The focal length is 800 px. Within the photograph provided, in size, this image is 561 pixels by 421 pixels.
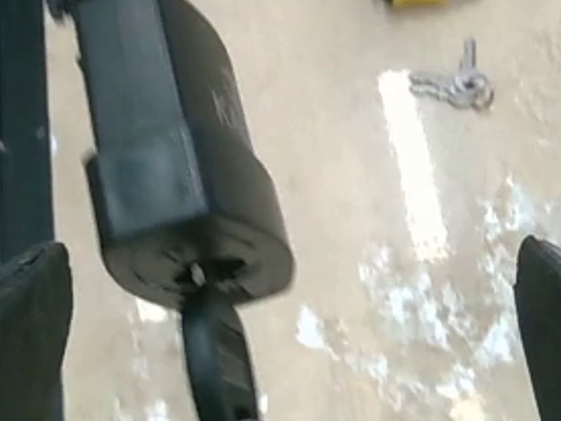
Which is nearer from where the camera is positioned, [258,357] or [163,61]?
[163,61]

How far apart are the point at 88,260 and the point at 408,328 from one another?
18.8 cm

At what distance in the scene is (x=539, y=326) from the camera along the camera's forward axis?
0.13 m

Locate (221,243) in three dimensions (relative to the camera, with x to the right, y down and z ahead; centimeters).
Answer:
(-1.0, 0.6, 13.6)

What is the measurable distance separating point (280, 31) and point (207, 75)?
0.36 m

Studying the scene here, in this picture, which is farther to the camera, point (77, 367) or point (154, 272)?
point (77, 367)

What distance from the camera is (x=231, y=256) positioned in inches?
5.50

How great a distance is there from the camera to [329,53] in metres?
0.49

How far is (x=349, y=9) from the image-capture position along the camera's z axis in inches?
19.73

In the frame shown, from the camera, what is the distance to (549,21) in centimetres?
48.4

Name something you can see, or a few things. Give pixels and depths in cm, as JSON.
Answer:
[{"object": "key", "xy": [219, 379], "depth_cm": 13.2}]

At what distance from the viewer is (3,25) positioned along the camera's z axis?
20.75 inches

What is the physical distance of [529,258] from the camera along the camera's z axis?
141mm

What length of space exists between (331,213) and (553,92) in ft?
0.50

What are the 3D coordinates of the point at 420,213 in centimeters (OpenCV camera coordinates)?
(8.0, 0.1, 45.6)

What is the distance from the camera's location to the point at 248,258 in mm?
142

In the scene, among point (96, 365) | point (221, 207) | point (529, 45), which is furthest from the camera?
point (529, 45)

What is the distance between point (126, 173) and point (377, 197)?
336 millimetres
